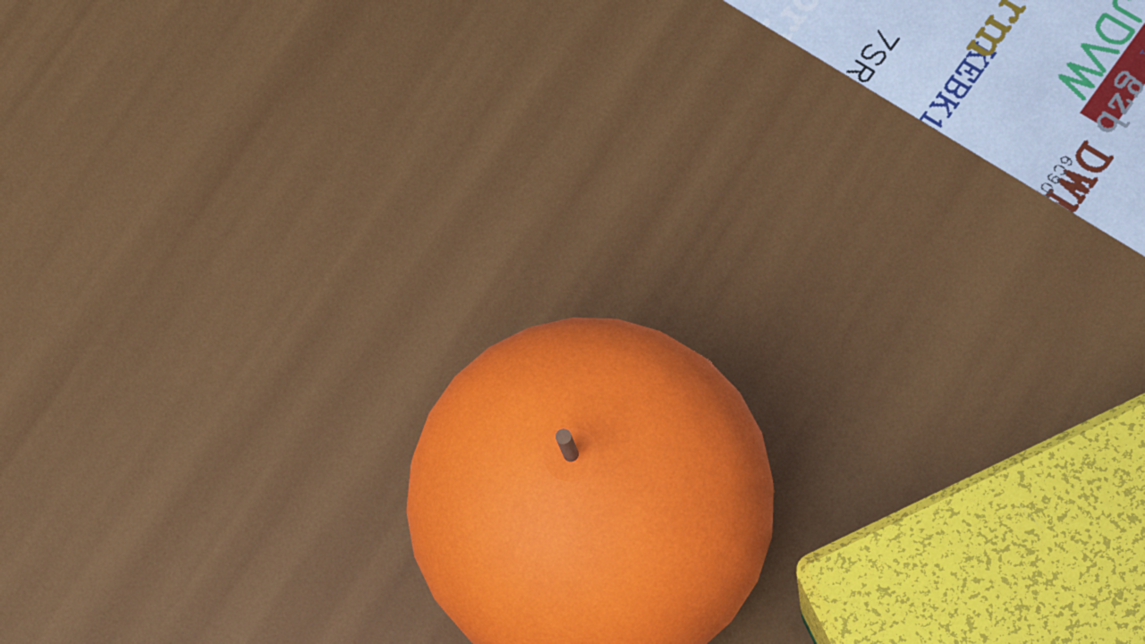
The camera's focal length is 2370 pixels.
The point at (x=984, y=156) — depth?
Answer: Its depth is about 44.5 cm.
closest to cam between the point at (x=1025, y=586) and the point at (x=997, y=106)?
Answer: The point at (x=1025, y=586).
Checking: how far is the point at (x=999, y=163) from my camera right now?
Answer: Its depth is about 44.5 cm.
